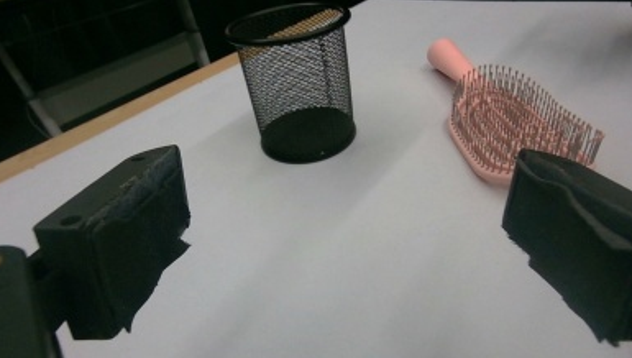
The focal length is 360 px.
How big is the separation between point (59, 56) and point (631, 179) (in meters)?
1.794

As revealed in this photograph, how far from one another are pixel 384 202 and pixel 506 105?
0.454ft

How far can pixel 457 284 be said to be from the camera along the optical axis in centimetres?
18.1

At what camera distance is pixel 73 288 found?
2.65 inches

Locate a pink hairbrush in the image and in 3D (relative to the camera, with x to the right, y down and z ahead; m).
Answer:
(506, 120), at (0.145, -0.044, 0.268)

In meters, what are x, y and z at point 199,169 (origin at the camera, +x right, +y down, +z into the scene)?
(-0.097, -0.008, 0.299)

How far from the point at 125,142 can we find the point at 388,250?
28.7cm

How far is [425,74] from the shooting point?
377mm

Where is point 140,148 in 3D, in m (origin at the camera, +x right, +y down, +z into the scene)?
(-0.168, -0.029, 0.342)

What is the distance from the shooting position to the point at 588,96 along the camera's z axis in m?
0.301

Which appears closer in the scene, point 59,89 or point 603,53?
point 603,53

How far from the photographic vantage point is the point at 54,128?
139.4cm

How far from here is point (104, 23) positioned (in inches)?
59.22

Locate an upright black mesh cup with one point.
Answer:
[297, 79]

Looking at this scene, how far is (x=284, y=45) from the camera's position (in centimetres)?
22.2

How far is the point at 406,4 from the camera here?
0.601m

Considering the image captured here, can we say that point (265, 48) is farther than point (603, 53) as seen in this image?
No

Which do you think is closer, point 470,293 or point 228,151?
point 470,293

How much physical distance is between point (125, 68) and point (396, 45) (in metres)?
1.482
